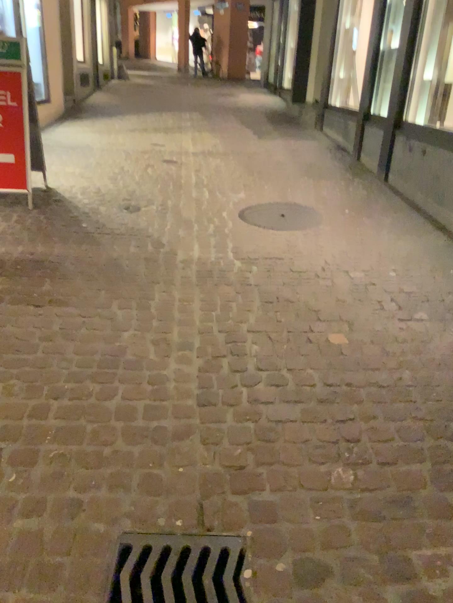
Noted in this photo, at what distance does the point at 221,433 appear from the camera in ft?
6.01

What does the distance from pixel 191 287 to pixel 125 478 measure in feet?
4.62

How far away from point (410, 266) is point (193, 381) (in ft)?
6.01

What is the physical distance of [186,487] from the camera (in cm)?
161

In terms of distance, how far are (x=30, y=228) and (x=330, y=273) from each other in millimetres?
2092

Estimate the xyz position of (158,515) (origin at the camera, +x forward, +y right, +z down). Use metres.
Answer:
(1.52, -0.20, 0.67)

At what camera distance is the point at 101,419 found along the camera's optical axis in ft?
6.07

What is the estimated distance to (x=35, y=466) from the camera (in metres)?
1.62

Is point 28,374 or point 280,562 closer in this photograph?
point 280,562

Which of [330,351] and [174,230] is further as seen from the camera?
[174,230]

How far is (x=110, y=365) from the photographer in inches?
84.6

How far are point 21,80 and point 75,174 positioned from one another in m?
1.21

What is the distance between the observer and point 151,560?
143 cm

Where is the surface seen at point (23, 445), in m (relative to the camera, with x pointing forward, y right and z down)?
(1.70, -0.69, 0.51)

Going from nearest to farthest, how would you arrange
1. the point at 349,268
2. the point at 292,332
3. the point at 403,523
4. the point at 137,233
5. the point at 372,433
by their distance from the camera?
the point at 403,523
the point at 372,433
the point at 292,332
the point at 349,268
the point at 137,233

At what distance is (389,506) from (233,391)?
74 centimetres

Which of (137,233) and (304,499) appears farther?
(137,233)

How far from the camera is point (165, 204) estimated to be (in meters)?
4.23

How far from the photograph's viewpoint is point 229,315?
102 inches

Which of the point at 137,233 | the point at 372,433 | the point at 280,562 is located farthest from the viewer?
the point at 137,233

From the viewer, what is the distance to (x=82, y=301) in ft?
8.63

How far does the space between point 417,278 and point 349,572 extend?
210cm

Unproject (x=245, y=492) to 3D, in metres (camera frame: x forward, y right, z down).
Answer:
(1.60, 0.06, 0.63)
